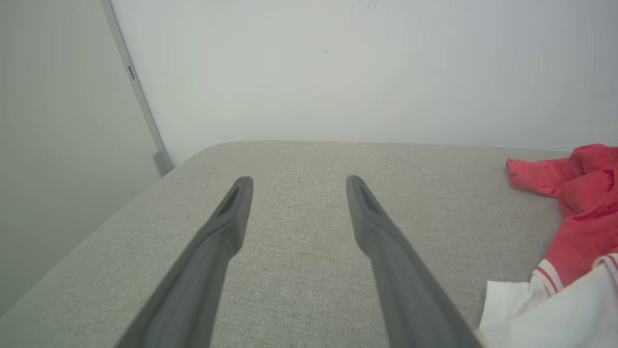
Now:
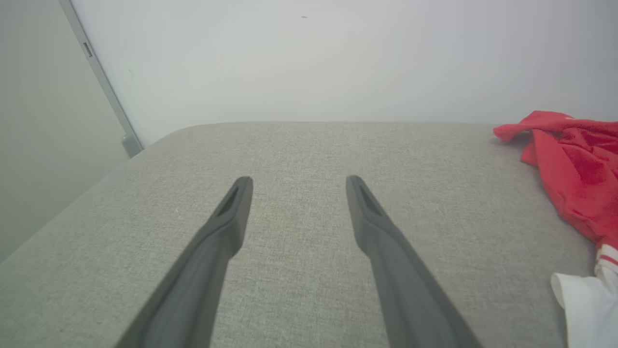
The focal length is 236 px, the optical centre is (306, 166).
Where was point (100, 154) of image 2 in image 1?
[133, 165]
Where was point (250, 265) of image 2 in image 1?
[295, 253]
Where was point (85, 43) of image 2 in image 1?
[129, 67]
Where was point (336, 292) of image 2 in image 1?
[366, 274]
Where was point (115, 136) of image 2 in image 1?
[147, 149]
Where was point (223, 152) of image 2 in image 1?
[259, 166]
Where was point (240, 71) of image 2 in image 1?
[266, 96]
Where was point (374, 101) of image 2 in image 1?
[386, 125]
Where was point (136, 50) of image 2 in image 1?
[174, 74]
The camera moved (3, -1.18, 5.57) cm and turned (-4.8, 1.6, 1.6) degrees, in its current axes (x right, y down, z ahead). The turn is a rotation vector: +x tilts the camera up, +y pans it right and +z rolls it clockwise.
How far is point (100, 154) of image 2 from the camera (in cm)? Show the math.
Match in image 1: (133, 165)
Lens distortion: too large to triangulate
Depth by eye ≈ 69.1 cm
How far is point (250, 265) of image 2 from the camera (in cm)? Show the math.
Match in image 1: (295, 253)
Lens distortion: small
Without the rotation = (295, 253) rotated by (4.8, -1.6, -1.6) degrees = (291, 232)
Disparity in x = 291 - 250 = 41 px
Pixels from centre = 291 - 306 = -15 px
Depth = (focal length · move right - pixels from centre · move ahead) / disparity = (236 · 3 - (-15) · 5.57) / 41 = (708 - (-83.55)) / 41 = 791.55 / 41 = 19.3 cm
